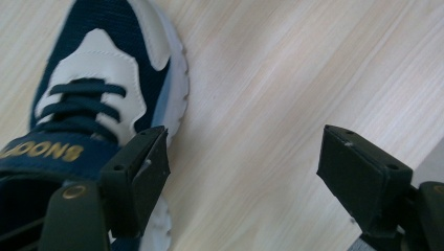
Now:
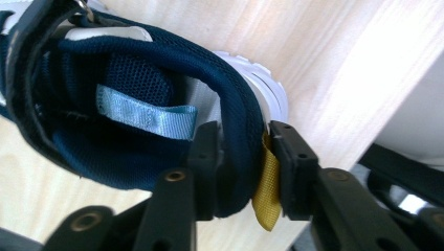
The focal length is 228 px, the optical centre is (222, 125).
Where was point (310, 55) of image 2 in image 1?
[309, 128]
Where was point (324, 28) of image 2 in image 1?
[323, 105]
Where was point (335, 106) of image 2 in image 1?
hidden
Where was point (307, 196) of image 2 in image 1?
on the gripper
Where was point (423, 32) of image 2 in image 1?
[419, 120]
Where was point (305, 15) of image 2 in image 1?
[305, 92]
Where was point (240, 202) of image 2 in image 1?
out of view
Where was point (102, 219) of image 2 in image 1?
on the gripper
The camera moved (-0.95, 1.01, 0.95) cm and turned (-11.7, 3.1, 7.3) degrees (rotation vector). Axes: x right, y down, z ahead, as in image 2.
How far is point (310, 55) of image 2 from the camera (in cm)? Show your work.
Same point in image 1: (309, 128)
Lens distortion: small
With the camera's turn undone = (309, 128) rotated by (11.7, -3.1, -7.3) degrees = (294, 71)
Parallax in x = 294 - 310 = -16 px
Pixels from centre = 294 - 222 = 72 px
Depth = (focal length · move right - pixels from centre · move ahead) / parallax = (228 · (-0.95) - 72 · 0.95) / (-16) = (-216.6 - 68.4) / (-16) = -285 / (-16) = 17.8 cm
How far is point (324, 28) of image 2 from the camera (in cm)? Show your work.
Same point in image 1: (323, 105)
Lens distortion: small
With the camera's turn undone = (323, 105) rotated by (11.7, -3.1, -7.3) degrees = (306, 45)
Parallax in x = 306 - 324 = -18 px
Pixels from centre = 306 - 222 = 84 px
Depth = (focal length · move right - pixels from centre · move ahead) / parallax = (228 · (-0.95) - 84 · 0.95) / (-18) = (-216.6 - 79.8) / (-18) = -296.4 / (-18) = 16.5 cm
